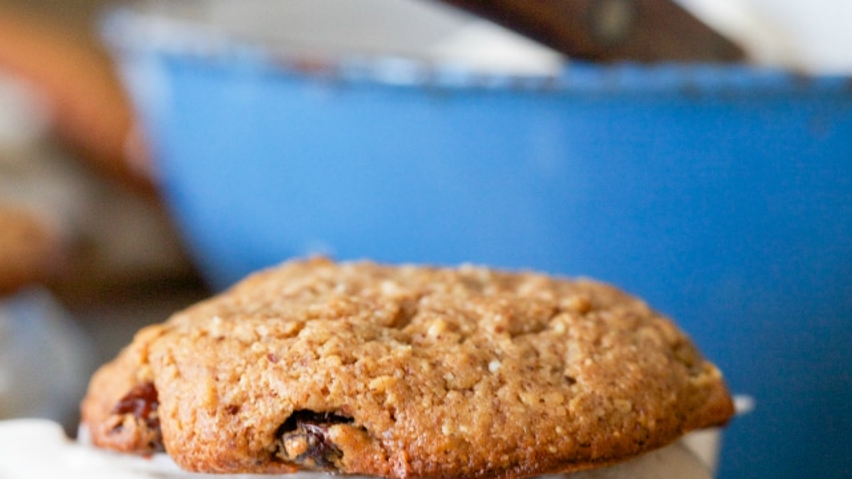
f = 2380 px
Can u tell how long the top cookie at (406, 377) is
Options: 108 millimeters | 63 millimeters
63 millimeters

